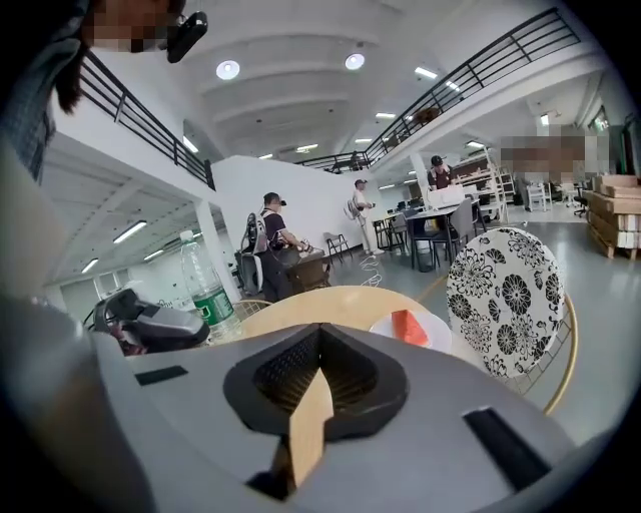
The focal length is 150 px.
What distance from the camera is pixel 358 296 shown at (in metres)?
0.436

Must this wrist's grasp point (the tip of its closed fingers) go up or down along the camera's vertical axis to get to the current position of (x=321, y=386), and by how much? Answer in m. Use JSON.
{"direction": "down", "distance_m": 0.161}

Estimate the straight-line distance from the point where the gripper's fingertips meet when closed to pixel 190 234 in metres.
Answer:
0.372

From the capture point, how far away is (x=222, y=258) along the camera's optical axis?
9.372ft

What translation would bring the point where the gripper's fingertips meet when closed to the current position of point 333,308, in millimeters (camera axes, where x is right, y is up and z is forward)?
(42, -108, 310)

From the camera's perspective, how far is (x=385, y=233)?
3.539 m

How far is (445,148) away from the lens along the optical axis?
284.8cm

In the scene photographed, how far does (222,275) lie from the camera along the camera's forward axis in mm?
2823

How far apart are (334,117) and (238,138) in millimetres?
3610

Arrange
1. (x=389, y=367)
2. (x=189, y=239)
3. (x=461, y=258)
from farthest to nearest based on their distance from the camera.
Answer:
(x=461, y=258) → (x=189, y=239) → (x=389, y=367)

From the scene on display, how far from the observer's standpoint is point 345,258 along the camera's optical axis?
373.5 cm

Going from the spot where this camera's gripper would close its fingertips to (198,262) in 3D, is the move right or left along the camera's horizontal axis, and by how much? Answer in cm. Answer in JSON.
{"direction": "left", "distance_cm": 27.8}

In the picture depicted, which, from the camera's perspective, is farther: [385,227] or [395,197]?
[395,197]

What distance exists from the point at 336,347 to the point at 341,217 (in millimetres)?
3922

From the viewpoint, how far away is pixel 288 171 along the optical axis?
12.158 feet

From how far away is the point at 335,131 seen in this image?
5146 millimetres

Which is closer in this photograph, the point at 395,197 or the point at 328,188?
the point at 328,188

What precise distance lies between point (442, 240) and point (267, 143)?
6.166m

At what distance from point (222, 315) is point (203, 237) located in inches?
129.27

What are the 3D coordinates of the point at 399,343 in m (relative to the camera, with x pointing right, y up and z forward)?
(0.044, -0.051, 0.071)

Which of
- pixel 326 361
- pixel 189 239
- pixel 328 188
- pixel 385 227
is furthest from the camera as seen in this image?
pixel 328 188

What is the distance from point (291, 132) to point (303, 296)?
637.7 centimetres

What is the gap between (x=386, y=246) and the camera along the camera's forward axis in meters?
3.429

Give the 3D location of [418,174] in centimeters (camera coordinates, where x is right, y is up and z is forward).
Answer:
(273.4, 216.0, 355.6)

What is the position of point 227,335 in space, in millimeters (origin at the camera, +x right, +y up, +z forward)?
(-227, -204, 310)

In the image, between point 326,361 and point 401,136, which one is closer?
point 326,361

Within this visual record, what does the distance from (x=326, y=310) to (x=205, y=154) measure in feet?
20.483
